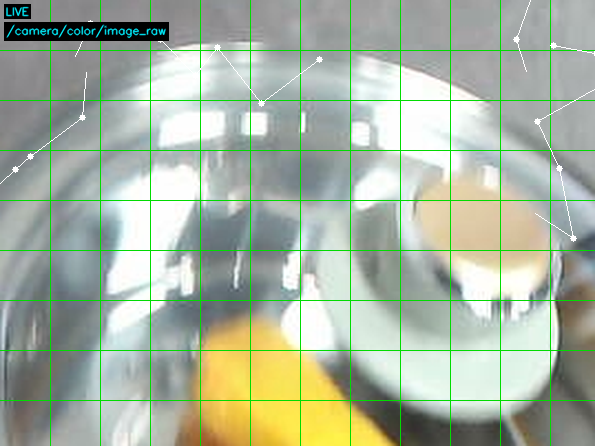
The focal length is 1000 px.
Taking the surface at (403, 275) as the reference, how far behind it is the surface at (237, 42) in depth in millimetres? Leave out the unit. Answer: 341
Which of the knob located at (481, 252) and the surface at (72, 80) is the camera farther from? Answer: surface at (72, 80)
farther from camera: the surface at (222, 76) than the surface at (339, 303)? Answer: Yep.
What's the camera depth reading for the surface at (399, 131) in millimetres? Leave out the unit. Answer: 363
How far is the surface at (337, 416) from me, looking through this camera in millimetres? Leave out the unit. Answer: 268
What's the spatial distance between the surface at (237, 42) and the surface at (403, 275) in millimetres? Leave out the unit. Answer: 364
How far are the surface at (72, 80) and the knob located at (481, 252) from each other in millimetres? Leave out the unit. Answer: 330
